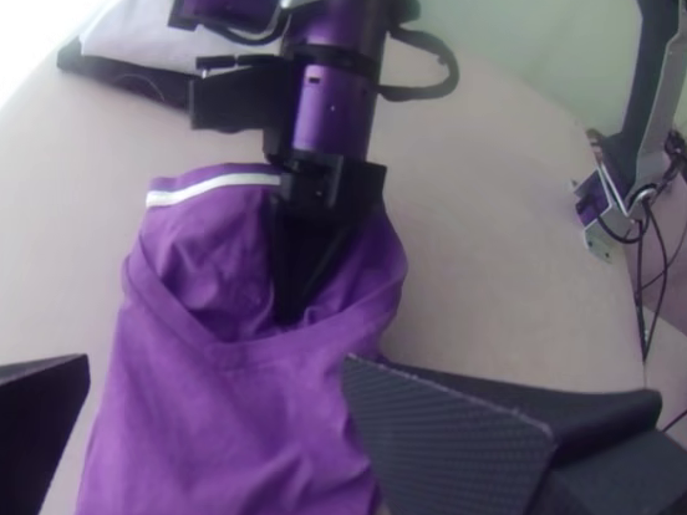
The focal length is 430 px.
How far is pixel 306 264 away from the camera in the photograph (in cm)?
21.9

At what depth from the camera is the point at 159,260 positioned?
0.219m

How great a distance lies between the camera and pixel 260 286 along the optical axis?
0.229m

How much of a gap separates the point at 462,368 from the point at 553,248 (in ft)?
0.686

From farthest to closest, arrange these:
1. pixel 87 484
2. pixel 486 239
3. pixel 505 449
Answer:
pixel 486 239, pixel 87 484, pixel 505 449

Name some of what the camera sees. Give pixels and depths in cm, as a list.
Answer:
- t-shirt (224,449): 20.1 cm

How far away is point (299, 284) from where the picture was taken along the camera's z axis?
22.0 centimetres

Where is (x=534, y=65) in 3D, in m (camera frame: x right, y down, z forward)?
(0.493, -0.442, 0.893)

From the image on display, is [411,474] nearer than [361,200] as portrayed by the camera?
Yes

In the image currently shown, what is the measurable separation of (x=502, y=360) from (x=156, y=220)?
291mm

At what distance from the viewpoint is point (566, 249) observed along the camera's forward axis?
45.4cm

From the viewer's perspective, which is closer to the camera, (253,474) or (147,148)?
(253,474)

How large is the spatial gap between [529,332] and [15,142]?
1.589ft

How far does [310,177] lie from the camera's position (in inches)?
7.86

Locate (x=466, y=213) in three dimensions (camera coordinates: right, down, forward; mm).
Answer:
(123, -42, 411)

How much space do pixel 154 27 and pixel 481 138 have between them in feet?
1.234

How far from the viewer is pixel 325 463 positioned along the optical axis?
213 millimetres

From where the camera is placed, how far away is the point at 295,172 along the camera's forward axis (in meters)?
0.205
